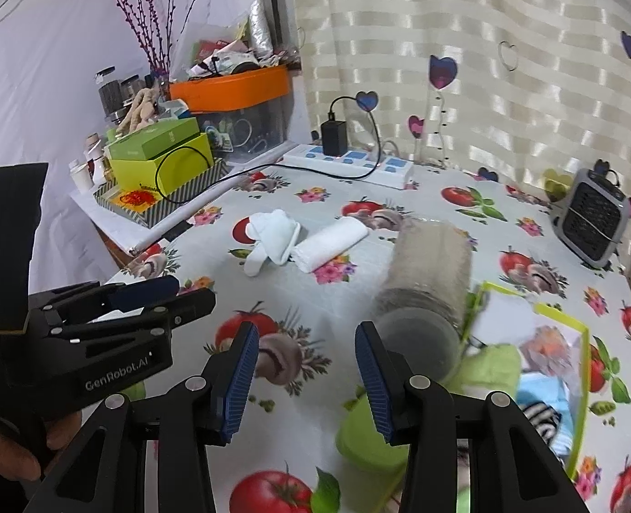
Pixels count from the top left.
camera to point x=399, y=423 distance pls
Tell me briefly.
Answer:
Roughly 2.6 inches from the viewpoint.
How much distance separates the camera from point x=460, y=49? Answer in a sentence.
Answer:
It's 12.8 inches away.
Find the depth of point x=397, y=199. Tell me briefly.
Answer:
Roughly 17.2 inches from the viewpoint.
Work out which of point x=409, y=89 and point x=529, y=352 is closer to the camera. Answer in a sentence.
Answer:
That would be point x=529, y=352.
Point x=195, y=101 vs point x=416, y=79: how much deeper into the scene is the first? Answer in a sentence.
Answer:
The gap is 3.8 inches.
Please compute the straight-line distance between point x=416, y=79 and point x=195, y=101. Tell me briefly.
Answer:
18.5 inches or so.
